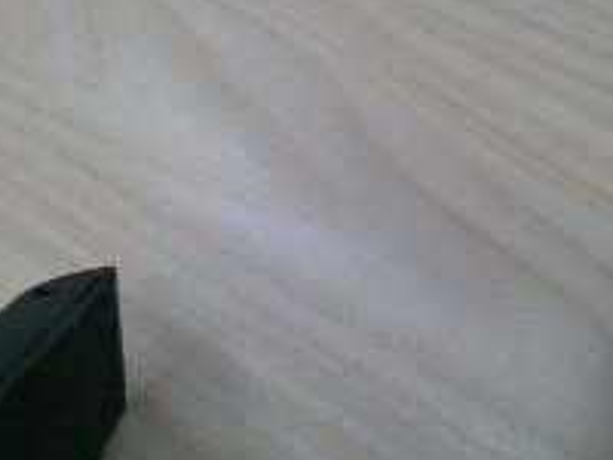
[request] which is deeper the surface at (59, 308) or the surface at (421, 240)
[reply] surface at (421, 240)
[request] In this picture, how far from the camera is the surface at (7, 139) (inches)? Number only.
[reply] 5.1
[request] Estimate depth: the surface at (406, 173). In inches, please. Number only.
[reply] 4.8
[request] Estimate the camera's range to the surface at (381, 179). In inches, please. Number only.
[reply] 4.8
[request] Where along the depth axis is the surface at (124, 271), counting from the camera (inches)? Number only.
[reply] 4.5
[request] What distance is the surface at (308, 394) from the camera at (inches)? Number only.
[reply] 4.0
